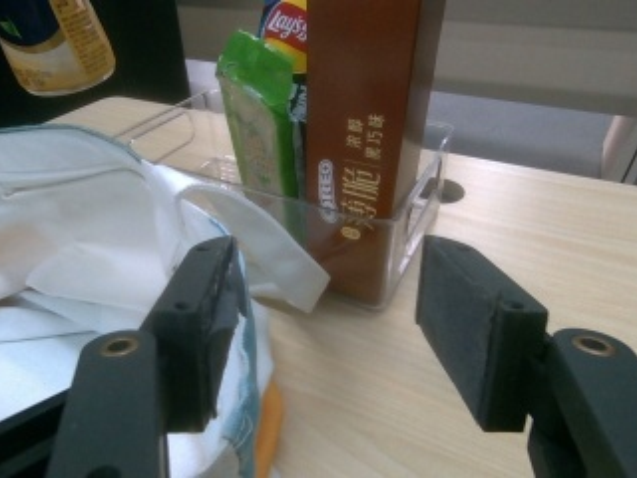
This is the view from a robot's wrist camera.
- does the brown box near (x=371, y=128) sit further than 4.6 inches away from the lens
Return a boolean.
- True
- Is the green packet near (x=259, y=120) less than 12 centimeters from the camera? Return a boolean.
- False
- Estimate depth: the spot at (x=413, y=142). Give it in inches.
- The spot at (x=413, y=142) sits about 9.7 inches away.
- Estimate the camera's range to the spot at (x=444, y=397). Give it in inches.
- About 9.9 inches from the camera.
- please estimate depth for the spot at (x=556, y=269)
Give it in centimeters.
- It's roughly 33.9 centimeters from the lens.
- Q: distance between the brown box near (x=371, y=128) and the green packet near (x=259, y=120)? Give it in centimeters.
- Close to 7.6 centimeters.
